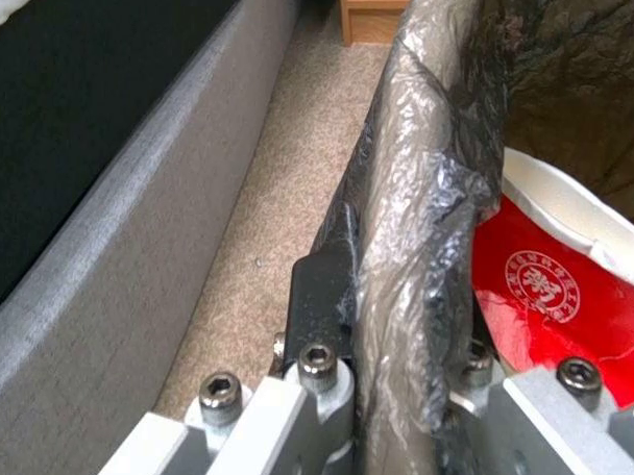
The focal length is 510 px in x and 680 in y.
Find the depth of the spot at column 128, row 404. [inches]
approx. 19.3 inches

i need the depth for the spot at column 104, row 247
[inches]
approx. 17.1 inches

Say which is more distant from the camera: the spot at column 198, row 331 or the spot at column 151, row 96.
the spot at column 198, row 331

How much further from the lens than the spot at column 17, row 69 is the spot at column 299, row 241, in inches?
approx. 11.7 inches

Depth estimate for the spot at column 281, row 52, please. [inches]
approx. 32.9 inches

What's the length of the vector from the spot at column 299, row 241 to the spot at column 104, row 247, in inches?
approx. 10.5 inches

